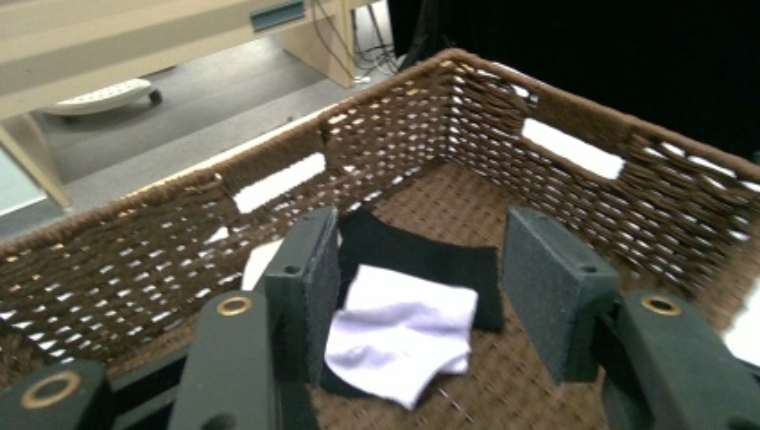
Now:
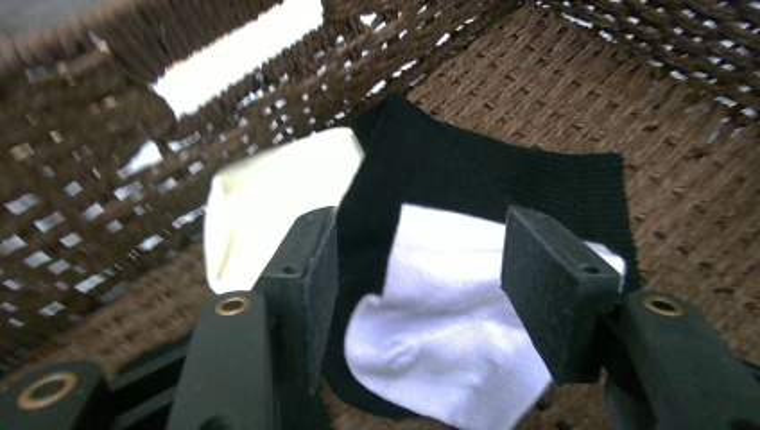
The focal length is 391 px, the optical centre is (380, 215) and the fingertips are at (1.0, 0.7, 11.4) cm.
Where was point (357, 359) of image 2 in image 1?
[329, 351]
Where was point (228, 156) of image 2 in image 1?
[263, 238]
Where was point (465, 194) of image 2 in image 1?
[398, 262]
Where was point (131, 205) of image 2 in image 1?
[205, 261]
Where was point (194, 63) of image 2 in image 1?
[254, 187]
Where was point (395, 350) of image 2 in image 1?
[352, 345]
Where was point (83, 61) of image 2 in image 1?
[209, 184]
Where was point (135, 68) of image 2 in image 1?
[230, 188]
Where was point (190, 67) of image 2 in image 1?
[252, 189]
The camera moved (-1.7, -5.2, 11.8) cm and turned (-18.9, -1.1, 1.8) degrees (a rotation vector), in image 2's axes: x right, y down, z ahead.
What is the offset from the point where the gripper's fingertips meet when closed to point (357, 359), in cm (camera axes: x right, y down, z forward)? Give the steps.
Same point in image 1: (329, 351)
Lens distortion: small
Without the rotation = (329, 351) rotated by (18.9, 1.1, -1.8) degrees = (341, 218)
Disparity in y = 218 - 359 = -141 px
Pixels from centre = 218 - 215 = 3 px
Depth = (focal length * move down - pixels from centre * move ahead) / disparity = (391 * (-5.2) - 3 * 11.8) / (-141) = (-2033.2 - 35.4) / (-141) = -2068.6 / (-141) = 14.7 cm
Right of the camera = (x - centre x) * depth / focal length = (357 - 380) * 14.7 / 391 = -0.9 cm
Down from the camera = (y - centre y) * depth / focal length = (359 - 215) * 14.7 / 391 = 5.4 cm
From the fingertips = (right, down, depth) - fingertips = (-0.9, 5.4, 14.7) - (1.0, 0.7, 11.4) = (-1.9, 4.7, 3.3) cm
Between the fingers? no
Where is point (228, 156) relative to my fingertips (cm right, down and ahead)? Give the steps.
Same point in image 1: (263, 238)
Lens distortion: small
Without the rotation = (263, 238) rotated by (18.9, 1.1, -1.8) degrees = (266, 110)
Disparity in y = 110 - 156 = -46 px
Pixels from centre = 110 - 215 = -105 px
Depth = (focal length * move down - pixels from centre * move ahead) / disparity = (391 * (-5.2) - (-105) * 11.8) / (-46) = (-2033.2 - (-1239)) / (-46) = -794.2 / (-46) = 17.3 cm
Right of the camera = (x - centre x) * depth / focal length = (228 - 380) * 17.3 / 391 = -6.7 cm
Down from the camera = (y - centre y) * depth / focal length = (156 - 215) * 17.3 / 391 = -2.6 cm
From the fingertips = (right, down, depth) - fingertips = (-6.7, -2.6, 17.3) - (1.0, 0.7, 11.4) = (-7.7, -3.3, 5.9) cm
Between the fingers? no
